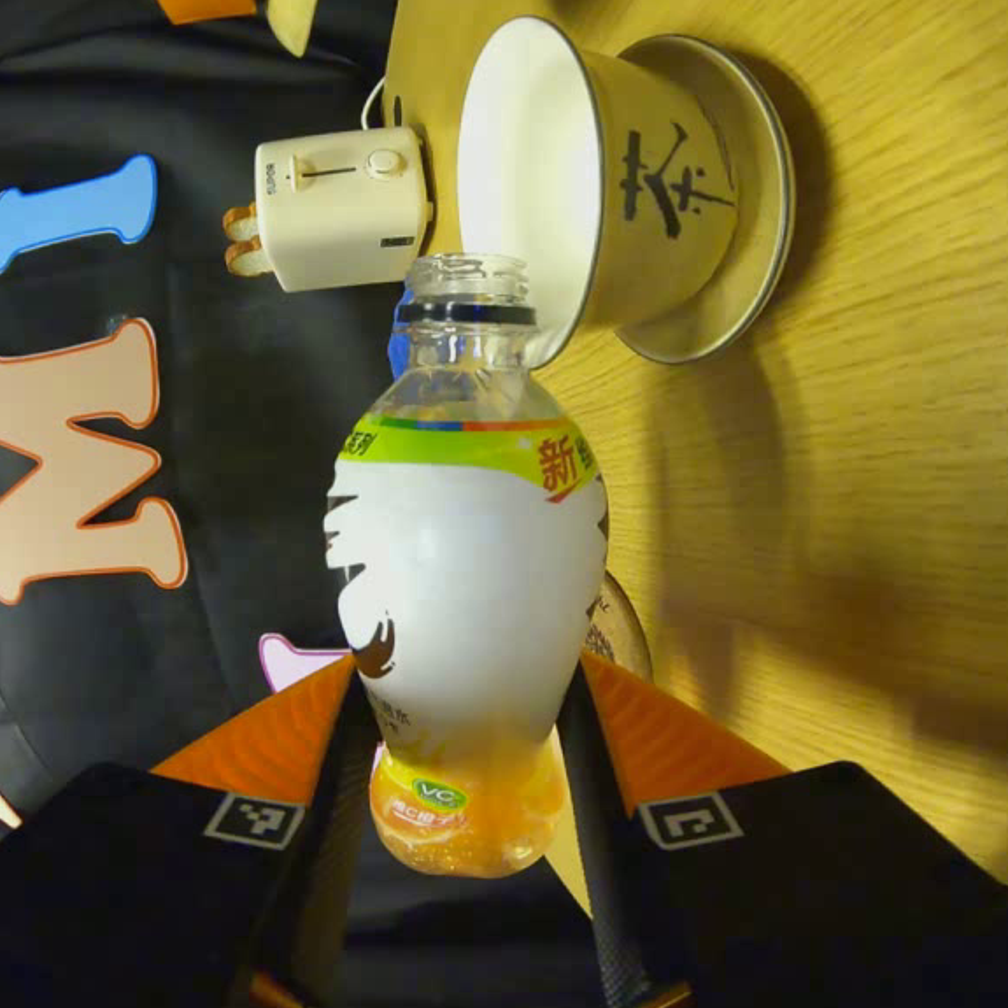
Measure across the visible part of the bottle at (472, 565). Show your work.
True span ≈ 5.1 cm
Opposite edges: (328, 565), (603, 565)
Apparent span = 603 - 328 = 275 px
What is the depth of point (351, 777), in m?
0.086
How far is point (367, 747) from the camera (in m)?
0.103
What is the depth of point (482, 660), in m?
0.093
